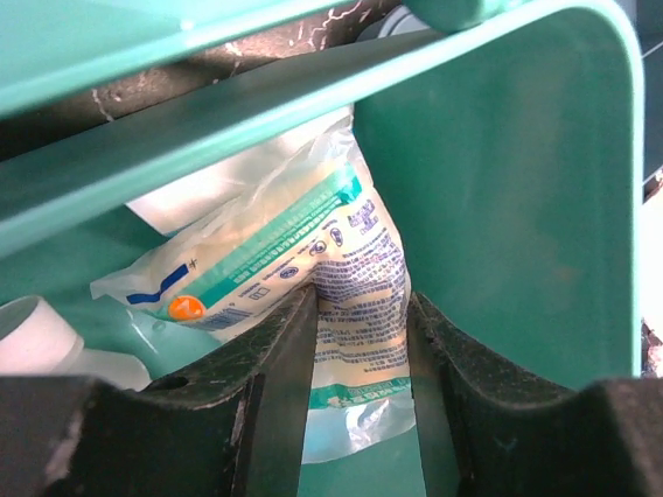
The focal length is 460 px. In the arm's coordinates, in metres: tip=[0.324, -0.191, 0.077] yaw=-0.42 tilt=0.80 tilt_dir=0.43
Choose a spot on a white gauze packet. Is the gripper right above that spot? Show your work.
White gauze packet: at (312, 222)
Spot straight below the gripper: (359, 301)
Gap right in the image ≈ -0.020 m
Gap up in the image ≈ 0.032 m
Image right, in the arm's axes = (cos(yaw), sin(yaw)) = (cos(-0.42), sin(-0.42)) = (0.913, -0.408)
Image up, in the arm's axes = (-sin(yaw), cos(yaw)) = (0.408, 0.913)
Move = gap right · image right + gap up · image up = -0.020 · (0.913, -0.408) + 0.032 · (0.408, 0.913) = (-0.005, 0.037) m
New position = tip + move = (0.324, -0.191) + (-0.005, 0.037) = (0.319, -0.154) m
Distance to move = √((-0.005)² + 0.037²) = 0.037 m
Lined up (within 0.02 m)? 0.037 ≥ 0.02, so no
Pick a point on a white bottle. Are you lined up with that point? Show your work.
White bottle: at (40, 344)
Spot straight below the gripper: (359, 301)
Gap right in the image ≈ -0.088 m
Gap up in the image ≈ -0.002 m
Image right, in the arm's axes = (cos(yaw), sin(yaw)) = (cos(-0.42), sin(-0.42)) = (0.913, -0.408)
Image up, in the arm's axes = (-sin(yaw), cos(yaw)) = (0.408, 0.913)
Move = gap right · image right + gap up · image up = -0.088 · (0.913, -0.408) + (-0.002) · (0.408, 0.913) = (-0.081, 0.034) m
New position = tip + move = (0.324, -0.191) + (-0.081, 0.034) = (0.243, -0.157) m
Distance to move = √((-0.081)² + 0.034²) = 0.088 m
Lined up (within 0.02 m)? 0.088 ≥ 0.02, so no
